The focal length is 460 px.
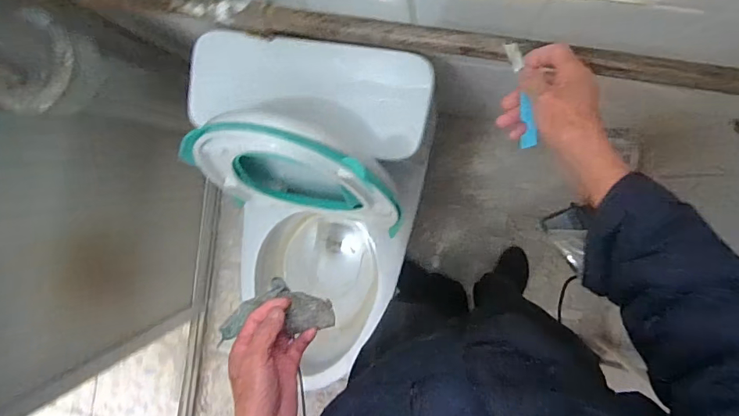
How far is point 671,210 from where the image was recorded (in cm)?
37.2

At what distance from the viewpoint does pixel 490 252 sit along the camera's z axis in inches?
51.69

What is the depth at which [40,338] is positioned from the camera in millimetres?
847

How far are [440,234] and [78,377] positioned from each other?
948 millimetres

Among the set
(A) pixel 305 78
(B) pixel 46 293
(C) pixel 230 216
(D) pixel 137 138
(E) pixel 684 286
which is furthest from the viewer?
(C) pixel 230 216

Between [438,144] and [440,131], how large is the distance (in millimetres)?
36

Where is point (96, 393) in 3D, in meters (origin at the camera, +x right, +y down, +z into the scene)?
(-0.834, 0.567, 1.403)

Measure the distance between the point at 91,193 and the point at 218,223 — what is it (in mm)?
454

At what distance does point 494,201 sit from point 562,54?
89.1 cm

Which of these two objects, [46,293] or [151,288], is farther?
[151,288]

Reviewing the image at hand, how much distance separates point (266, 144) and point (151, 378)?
3.628 feet

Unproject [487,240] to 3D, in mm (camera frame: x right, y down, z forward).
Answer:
(337, 93, 1318)

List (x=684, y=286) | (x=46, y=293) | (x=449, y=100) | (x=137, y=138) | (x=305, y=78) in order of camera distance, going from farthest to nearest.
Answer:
(x=449, y=100) → (x=137, y=138) → (x=46, y=293) → (x=305, y=78) → (x=684, y=286)

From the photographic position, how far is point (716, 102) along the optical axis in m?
0.88

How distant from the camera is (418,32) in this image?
0.51 metres

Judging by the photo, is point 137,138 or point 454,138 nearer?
point 137,138

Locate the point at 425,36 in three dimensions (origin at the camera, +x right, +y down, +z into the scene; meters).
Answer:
(0.062, -0.189, 0.506)

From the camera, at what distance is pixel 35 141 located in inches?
30.83

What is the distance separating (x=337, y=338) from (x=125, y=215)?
1.869ft

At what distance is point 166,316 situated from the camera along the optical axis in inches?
47.48

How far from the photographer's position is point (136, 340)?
1113mm

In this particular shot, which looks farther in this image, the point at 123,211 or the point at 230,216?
the point at 230,216

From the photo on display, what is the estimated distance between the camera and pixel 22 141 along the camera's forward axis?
0.75 m
